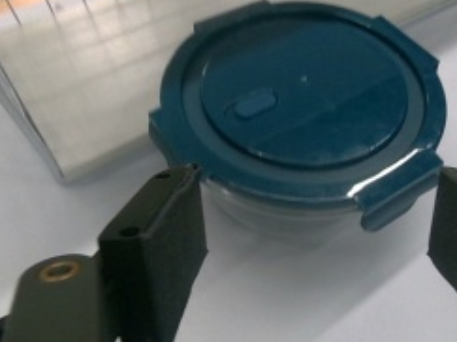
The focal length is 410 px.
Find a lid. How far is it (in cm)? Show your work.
Pixel: (303, 109)
Endpoints: (166, 70), (439, 139)
Size in the image = sqrt((439 - 166)**2 + (139 - 70)**2) = 282 px
True size ~ 14.3 cm
Distance from the camera = focal length * true size / size in the image = 410 * 14.3 / 282 = 20.8 cm
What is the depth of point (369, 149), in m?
0.191
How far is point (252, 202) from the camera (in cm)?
18.0
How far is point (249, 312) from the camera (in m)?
0.214
